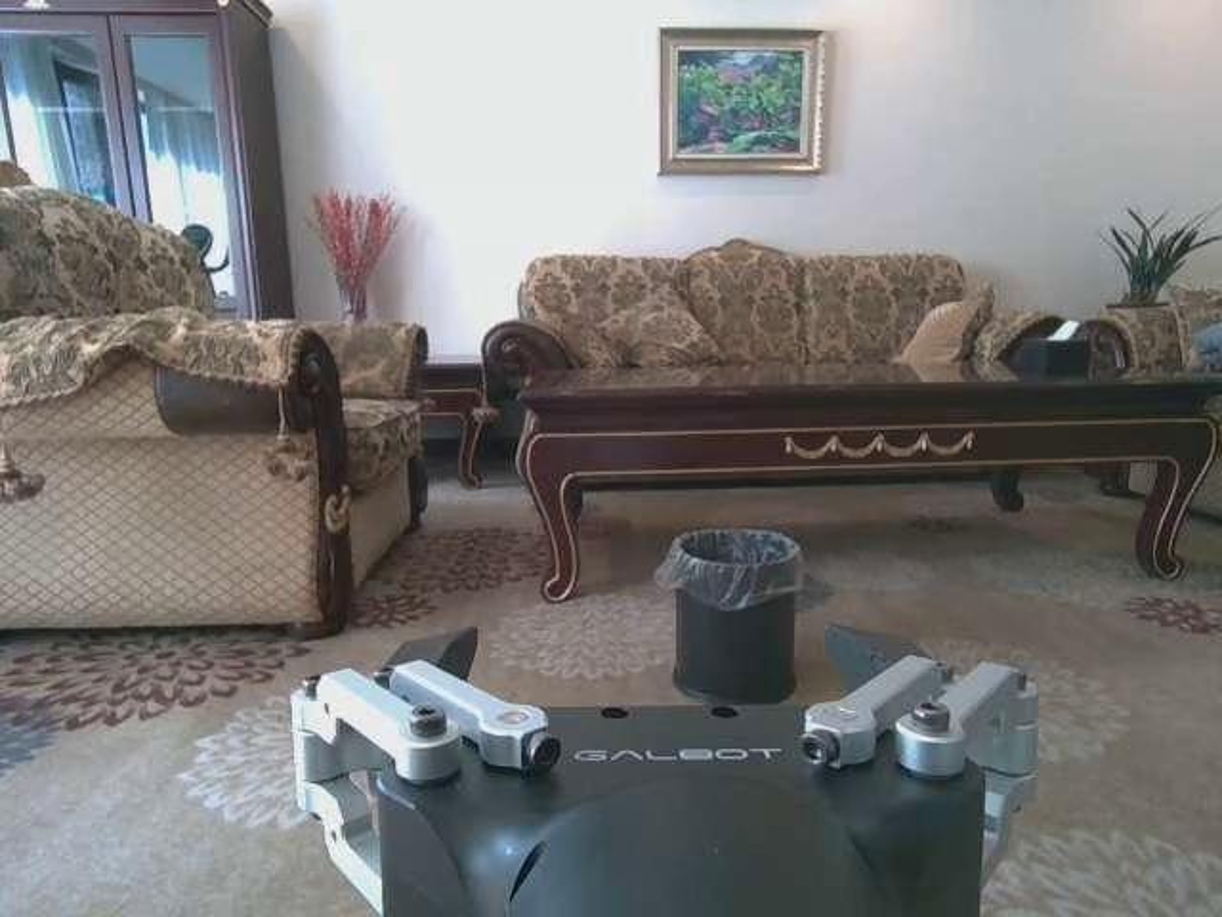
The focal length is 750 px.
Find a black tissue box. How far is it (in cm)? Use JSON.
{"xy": [1051, 348], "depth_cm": 192.3}
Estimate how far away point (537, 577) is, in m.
1.980
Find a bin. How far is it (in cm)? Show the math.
Position in the image: (736, 616)
Edge pixels: (674, 617), (795, 617)
Size in pixels = 795 − 674 = 121 px
Physical size ≈ 20.8 cm
Distance from the camera = focal length × physical size / size in pixels = 750 × 20.8 / 121 = 128.9 cm
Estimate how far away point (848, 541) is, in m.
2.240
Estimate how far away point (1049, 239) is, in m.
3.731
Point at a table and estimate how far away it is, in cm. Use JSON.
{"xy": [869, 446], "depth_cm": 177.0}
